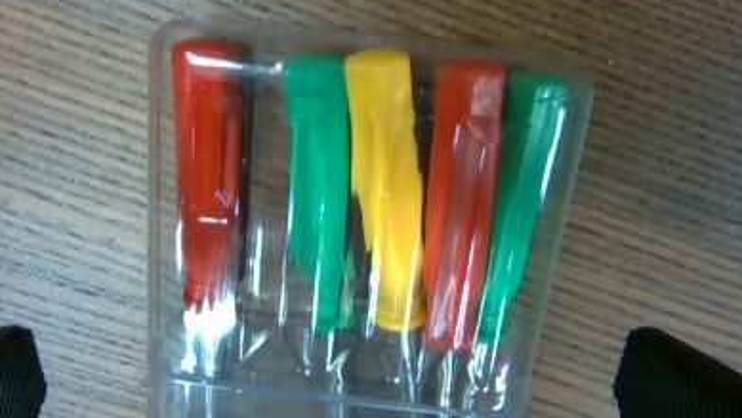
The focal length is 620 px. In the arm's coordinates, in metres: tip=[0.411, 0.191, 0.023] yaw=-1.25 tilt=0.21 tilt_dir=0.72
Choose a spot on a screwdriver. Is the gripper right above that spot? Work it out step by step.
Screwdriver: pixel (386, 176)
Where the gripper would land: (340, 279)
Error right in the image ≈ 0.009 m
Error up in the image ≈ 0.022 m
Image right, in the arm's axes = (cos(yaw), sin(yaw)) = (cos(-1.25), sin(-1.25)) = (0.315, -0.949)
Image up, in the arm's axes = (-sin(yaw), cos(yaw)) = (0.949, 0.315)
Move = error right * image right + error up * image up = 0.009 * (0.315, -0.949) + 0.022 * (0.949, 0.315) = (0.024, -0.002) m
Target = tip + move = (0.411, 0.191) + (0.024, -0.002) = (0.435, 0.189) m
Distance to move = sqrt(0.024^2 + (-0.002)^2) = 0.024 m
Lined up (within 0.02 m)? 0.024 >= 0.02, so no
